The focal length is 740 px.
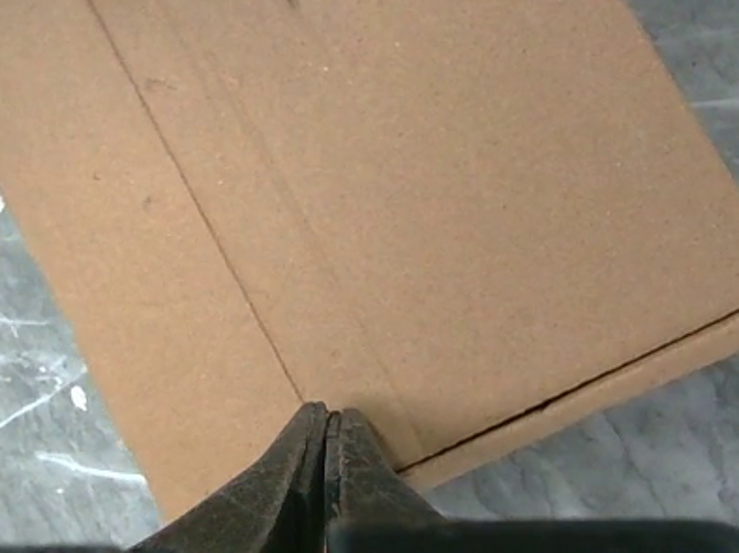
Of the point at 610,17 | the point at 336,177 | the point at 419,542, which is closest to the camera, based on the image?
the point at 419,542

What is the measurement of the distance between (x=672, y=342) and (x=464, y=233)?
40mm

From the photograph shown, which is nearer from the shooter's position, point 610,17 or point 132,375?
point 610,17

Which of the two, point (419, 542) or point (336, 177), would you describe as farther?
point (336, 177)

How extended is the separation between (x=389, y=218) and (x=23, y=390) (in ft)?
0.605

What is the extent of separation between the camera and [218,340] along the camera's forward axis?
158mm

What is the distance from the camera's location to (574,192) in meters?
0.127

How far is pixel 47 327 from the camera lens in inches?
9.99

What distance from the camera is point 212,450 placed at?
0.162 metres

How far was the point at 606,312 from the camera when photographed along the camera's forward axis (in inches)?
5.00

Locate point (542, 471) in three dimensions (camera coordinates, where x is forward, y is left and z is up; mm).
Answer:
(187, -45, -50)

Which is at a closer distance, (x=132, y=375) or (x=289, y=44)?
(x=289, y=44)

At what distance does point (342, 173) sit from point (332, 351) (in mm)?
35

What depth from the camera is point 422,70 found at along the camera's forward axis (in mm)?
135

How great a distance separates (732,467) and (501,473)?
0.055 metres

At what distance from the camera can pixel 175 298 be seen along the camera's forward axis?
6.36 inches

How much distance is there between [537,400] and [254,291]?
0.061 m

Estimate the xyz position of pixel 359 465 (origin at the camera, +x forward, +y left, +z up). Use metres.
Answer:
(0.105, 0.001, -0.027)

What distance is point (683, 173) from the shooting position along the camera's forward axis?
121mm

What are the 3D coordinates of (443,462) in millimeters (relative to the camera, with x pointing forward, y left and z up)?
(141, -14, -36)

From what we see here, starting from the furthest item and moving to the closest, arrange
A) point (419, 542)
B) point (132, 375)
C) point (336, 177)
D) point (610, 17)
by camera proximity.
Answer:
1. point (132, 375)
2. point (336, 177)
3. point (610, 17)
4. point (419, 542)

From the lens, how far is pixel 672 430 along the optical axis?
0.571 feet
